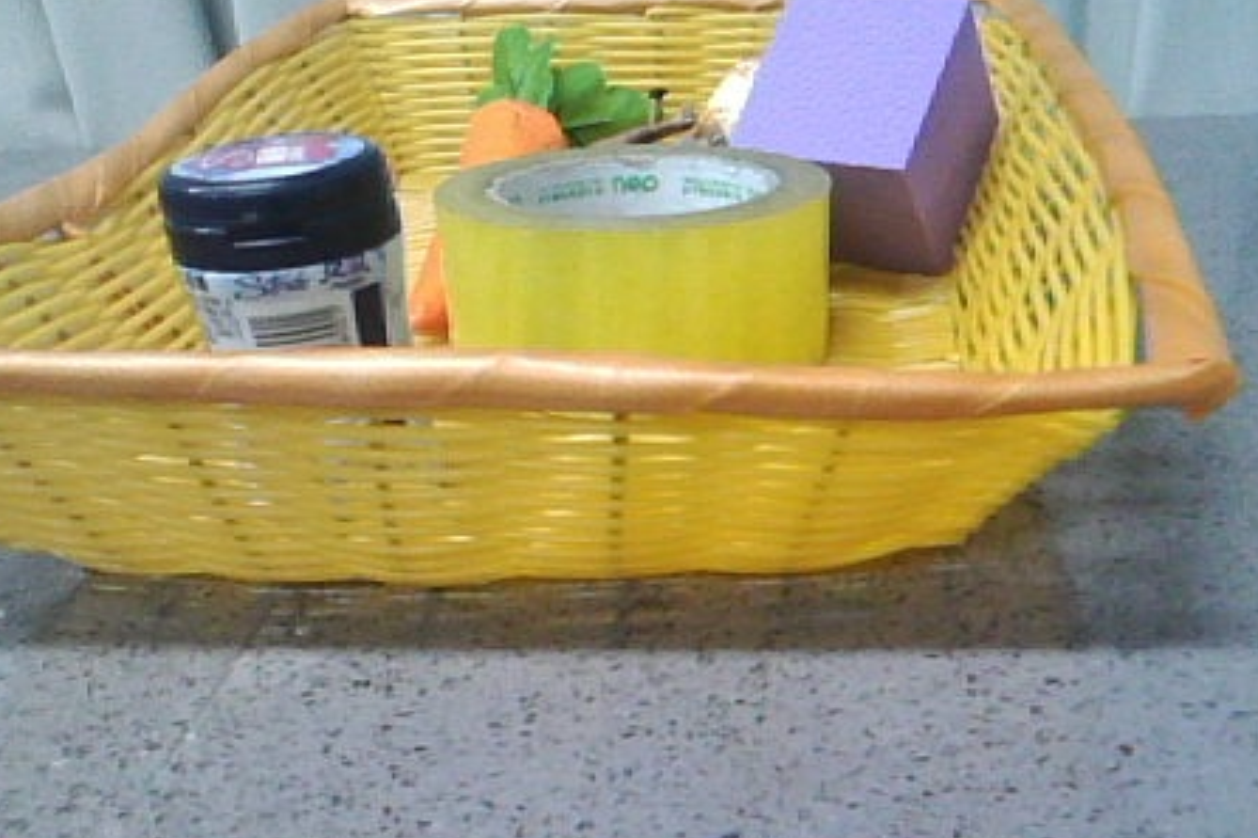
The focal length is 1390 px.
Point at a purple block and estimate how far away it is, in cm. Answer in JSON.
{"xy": [881, 119], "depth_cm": 41.1}
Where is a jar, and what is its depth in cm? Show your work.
Location: (286, 244)
Edges: (170, 248), (401, 236)
Apparent size = √((401 − 170)² + (248 − 236)²) = 231 px
Physical size ≈ 4.7 cm
Distance = focal length × physical size / apparent size = 1390 × 4.7 / 231 = 28.3 cm
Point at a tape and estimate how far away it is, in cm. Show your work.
Location: (630, 255)
Edges: (440, 245), (826, 251)
Apparent size = √((826 − 440)² + (251 − 245)²) = 386 px
Physical size ≈ 10.1 cm
Distance = focal length × physical size / apparent size = 1390 × 10.1 / 386 = 36.4 cm
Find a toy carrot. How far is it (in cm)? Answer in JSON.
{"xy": [523, 119], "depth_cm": 49.8}
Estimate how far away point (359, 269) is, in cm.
29.1
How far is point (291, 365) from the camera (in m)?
0.245
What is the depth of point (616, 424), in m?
0.250
